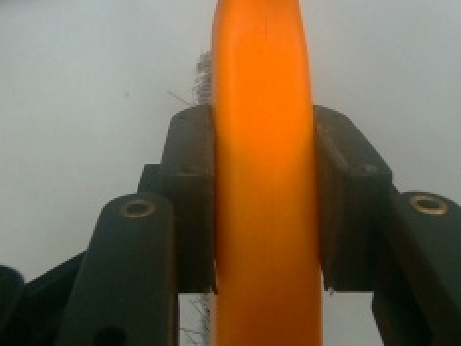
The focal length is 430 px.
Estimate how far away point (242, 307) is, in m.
0.09
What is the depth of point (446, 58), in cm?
22.1
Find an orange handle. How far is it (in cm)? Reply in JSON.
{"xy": [268, 301], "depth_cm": 8.6}
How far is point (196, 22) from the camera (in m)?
0.25
